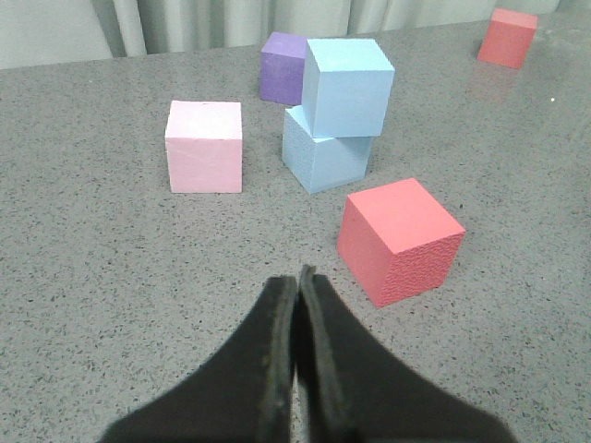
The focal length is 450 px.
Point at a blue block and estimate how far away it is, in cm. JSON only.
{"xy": [347, 71], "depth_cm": 34.8}
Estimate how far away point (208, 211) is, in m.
0.392
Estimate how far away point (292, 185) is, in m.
0.429
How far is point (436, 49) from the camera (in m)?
0.699
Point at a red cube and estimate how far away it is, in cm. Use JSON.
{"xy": [399, 237], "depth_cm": 30.3}
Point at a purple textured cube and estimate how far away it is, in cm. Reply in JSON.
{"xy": [283, 50], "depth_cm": 51.2}
